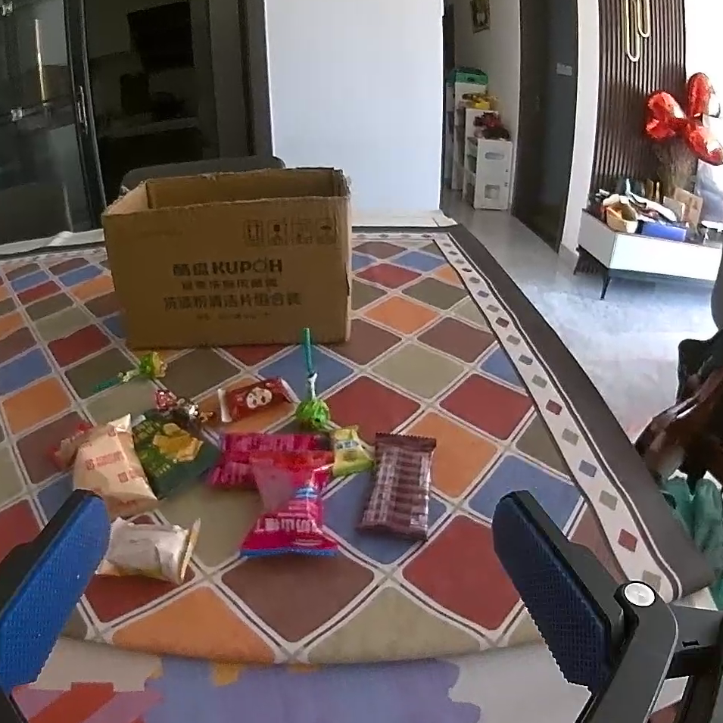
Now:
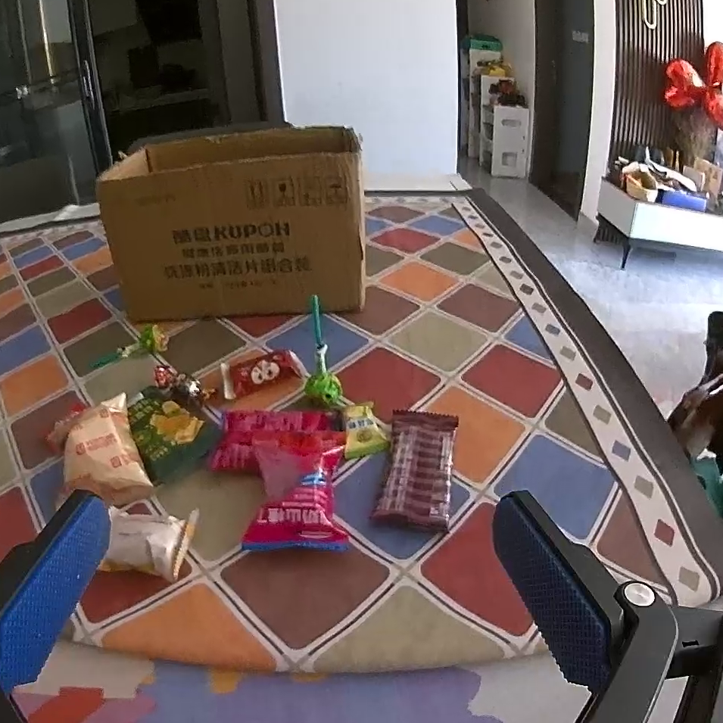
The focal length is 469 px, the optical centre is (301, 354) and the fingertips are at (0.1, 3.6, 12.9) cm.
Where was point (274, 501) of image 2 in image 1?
[270, 512]
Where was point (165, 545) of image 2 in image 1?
[172, 551]
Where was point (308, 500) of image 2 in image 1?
[301, 511]
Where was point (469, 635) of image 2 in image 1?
[448, 630]
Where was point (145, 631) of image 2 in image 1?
[153, 629]
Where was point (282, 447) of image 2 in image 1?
[277, 465]
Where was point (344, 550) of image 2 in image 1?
[333, 555]
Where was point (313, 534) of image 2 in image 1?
[305, 542]
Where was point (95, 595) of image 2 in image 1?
[104, 597]
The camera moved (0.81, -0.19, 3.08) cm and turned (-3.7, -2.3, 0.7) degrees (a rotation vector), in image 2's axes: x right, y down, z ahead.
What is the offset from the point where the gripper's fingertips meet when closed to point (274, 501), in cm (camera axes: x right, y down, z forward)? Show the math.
In image 1: (270, 512)
Lens distortion: too large to triangulate
Depth ~ 23.8 cm
Right of the camera ~ -1.4 cm
Down from the camera ~ 7.8 cm
Offset = (right, down, depth) - fingertips = (-1.4, 7.8, 23.8) - (0.1, 3.6, 12.9) = (-1.5, 4.2, 10.9) cm
Between the fingers? no
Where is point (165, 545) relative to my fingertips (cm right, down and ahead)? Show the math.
In image 1: (172, 551)
Lens distortion: significant, but it mostly cancels in the depth
With the camera's turn undone = (172, 551) rotated by (3.7, 2.3, -0.7) degrees = (197, 516)
Shift in x = 197 - 165 = 32 px
Pixels from centre = 197 - 301 = -104 px
Depth = (focal length * move right - pixels from centre * move ahead) / shift = (469 * 0.81 - (-104) * 3.08) / 32 = (379.89 - (-320.32)) / 32 = 700.21 / 32 = 21.9 cm
Right of the camera ~ -7.0 cm
Down from the camera ~ 9.8 cm
Offset = (right, down, depth) - fingertips = (-7.0, 9.8, 21.9) - (0.1, 3.6, 12.9) = (-7.1, 6.2, 9.0) cm
Between the fingers? no
